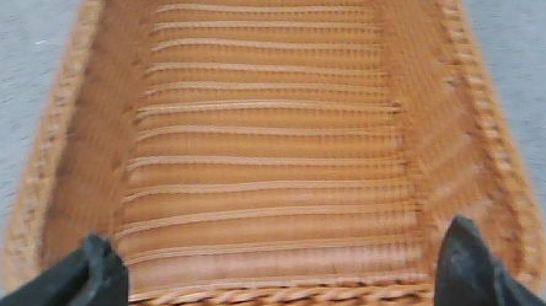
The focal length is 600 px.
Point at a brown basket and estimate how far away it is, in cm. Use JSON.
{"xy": [272, 118], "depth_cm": 39.6}
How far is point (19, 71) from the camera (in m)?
0.423
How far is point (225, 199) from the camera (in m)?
0.348
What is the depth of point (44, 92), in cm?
41.0
